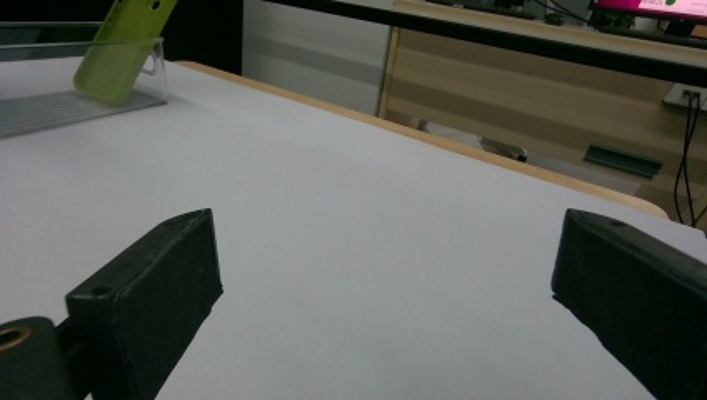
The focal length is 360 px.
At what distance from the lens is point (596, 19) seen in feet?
4.670

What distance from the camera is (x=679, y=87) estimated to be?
1.047 metres

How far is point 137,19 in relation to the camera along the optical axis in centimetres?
40.8

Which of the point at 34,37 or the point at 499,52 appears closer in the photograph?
the point at 34,37

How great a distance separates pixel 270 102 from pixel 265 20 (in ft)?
4.542

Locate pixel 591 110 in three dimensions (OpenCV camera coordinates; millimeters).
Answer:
(794, -299, 1193)

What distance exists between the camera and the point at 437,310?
208 millimetres

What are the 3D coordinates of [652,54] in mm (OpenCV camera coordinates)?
(860, -420, 1028)

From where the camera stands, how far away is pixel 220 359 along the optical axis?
166mm

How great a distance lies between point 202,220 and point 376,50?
150.8cm

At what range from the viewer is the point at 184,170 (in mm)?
304

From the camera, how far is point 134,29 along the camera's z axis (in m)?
0.405

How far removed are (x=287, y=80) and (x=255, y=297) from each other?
166.0cm

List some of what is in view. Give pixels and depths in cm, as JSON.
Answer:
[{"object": "case", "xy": [117, 50], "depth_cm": 36.0}]

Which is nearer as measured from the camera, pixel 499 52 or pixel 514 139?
pixel 499 52

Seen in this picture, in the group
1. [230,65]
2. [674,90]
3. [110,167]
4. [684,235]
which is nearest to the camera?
[110,167]

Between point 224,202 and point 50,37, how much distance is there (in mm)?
303

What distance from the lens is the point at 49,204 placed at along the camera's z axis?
0.245 m
